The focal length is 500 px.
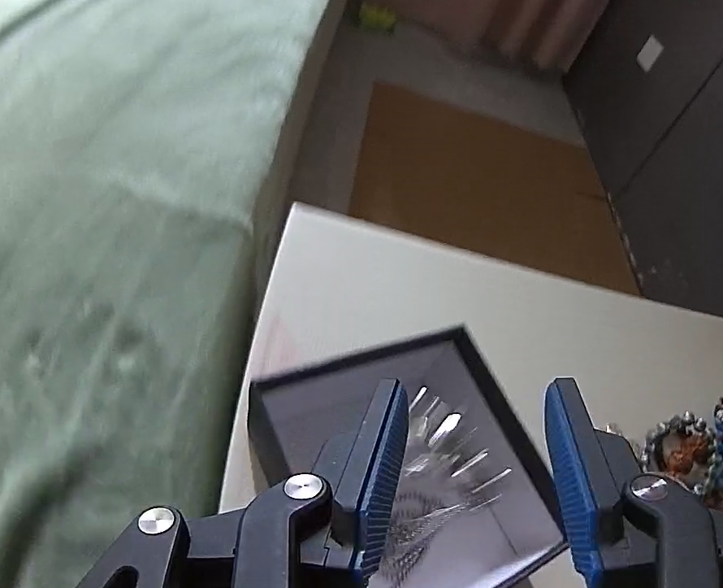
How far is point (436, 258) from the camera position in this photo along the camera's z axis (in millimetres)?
332

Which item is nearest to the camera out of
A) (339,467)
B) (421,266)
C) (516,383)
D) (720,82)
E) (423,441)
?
(339,467)

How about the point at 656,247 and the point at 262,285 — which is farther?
the point at 656,247

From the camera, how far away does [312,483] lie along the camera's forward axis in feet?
0.272

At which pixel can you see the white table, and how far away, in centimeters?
(673, 341), 33.8 centimeters

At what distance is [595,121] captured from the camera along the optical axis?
130.7 centimetres

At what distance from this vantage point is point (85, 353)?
233 mm

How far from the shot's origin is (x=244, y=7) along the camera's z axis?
0.486m

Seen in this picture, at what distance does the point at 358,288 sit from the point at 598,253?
94.2 centimetres

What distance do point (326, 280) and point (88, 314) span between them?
0.142 m

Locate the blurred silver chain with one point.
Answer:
[446,479]

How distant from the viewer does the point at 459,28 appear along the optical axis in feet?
4.608

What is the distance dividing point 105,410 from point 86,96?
0.857 feet

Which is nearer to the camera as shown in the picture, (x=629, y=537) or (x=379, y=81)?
(x=629, y=537)

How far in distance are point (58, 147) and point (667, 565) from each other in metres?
0.390

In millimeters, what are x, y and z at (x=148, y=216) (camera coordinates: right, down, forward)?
(-136, -45, 292)

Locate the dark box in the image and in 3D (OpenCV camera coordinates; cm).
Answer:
[470, 349], at (4.9, 2.6, 22.5)

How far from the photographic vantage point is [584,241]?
1.074 meters

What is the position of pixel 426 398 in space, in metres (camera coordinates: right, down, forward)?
(0.033, 0.054, 0.255)

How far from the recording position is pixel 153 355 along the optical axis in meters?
0.246
